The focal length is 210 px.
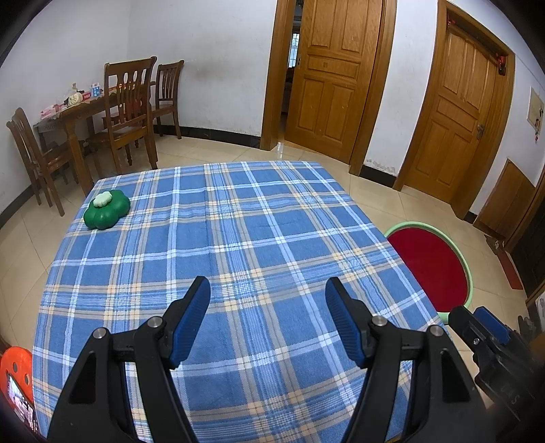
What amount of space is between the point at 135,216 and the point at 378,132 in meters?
1.809

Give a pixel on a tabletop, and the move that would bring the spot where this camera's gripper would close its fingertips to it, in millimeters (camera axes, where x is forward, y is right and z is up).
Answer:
(238, 239), offset (158, -43, 16)

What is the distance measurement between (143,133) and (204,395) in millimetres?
1615

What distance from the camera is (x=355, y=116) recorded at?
5.383 ft

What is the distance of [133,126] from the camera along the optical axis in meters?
1.172

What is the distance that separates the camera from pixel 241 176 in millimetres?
421

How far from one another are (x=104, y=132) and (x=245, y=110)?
1.275 m

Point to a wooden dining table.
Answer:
[73, 114]

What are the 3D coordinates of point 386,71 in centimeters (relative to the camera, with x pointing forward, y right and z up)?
(111.7, 91.2, 121.2)

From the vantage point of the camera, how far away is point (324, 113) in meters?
1.826

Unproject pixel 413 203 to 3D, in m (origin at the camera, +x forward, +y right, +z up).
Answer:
(1.570, 1.294, 0.199)

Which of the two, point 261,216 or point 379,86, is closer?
point 261,216

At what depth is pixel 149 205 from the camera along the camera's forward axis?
0.324m

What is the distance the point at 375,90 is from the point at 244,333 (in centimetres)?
183.6

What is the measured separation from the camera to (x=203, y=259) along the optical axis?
25.5 centimetres

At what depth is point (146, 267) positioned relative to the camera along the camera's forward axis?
0.232 m

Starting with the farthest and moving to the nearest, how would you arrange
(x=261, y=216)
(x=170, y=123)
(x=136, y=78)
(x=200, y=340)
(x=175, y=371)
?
1. (x=170, y=123)
2. (x=136, y=78)
3. (x=261, y=216)
4. (x=200, y=340)
5. (x=175, y=371)

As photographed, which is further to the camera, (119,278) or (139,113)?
(139,113)

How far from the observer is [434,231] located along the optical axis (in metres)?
0.372
